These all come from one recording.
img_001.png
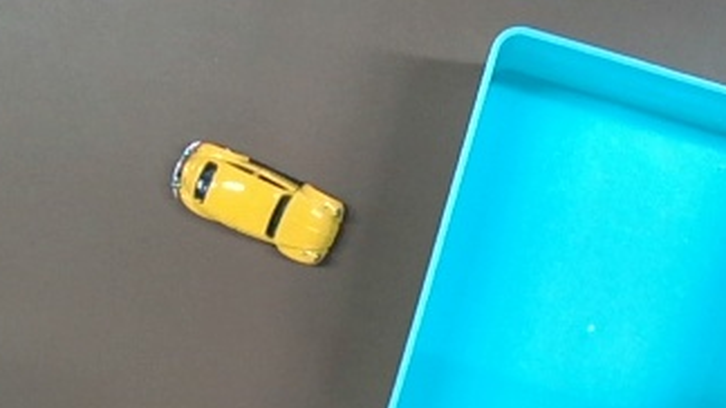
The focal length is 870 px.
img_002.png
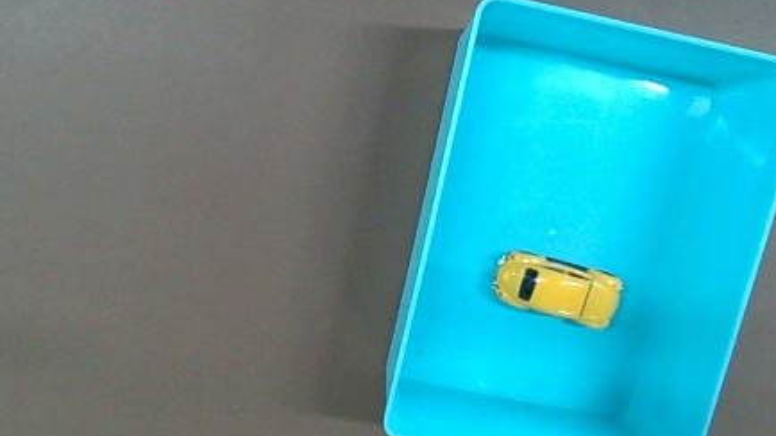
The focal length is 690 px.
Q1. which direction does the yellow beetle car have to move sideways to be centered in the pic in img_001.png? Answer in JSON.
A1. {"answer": "right"}

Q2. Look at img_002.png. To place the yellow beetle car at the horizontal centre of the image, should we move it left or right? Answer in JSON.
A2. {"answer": "left"}

